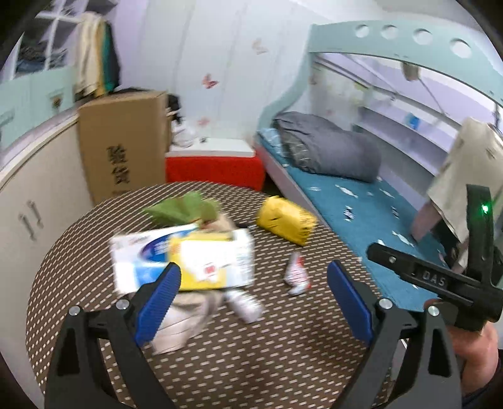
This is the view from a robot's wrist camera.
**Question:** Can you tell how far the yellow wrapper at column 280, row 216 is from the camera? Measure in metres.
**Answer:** 0.310 metres

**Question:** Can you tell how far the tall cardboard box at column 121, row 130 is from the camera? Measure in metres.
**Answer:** 0.687 metres

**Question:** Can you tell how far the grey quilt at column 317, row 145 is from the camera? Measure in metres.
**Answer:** 1.203 metres

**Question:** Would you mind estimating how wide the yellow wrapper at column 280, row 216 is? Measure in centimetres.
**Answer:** 6.0 centimetres

